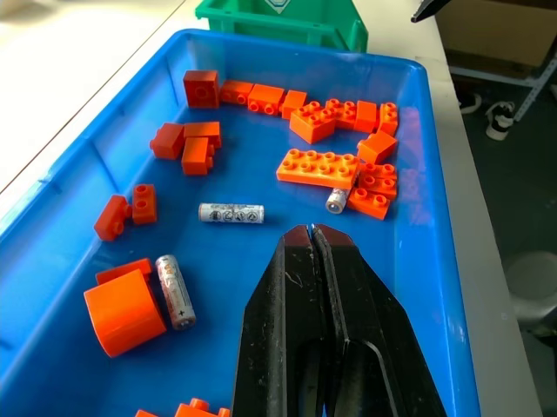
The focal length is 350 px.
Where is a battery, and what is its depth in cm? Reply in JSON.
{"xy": [180, 308], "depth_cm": 18.8}
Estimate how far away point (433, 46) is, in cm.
46.0
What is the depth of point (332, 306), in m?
0.063
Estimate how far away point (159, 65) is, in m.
0.278
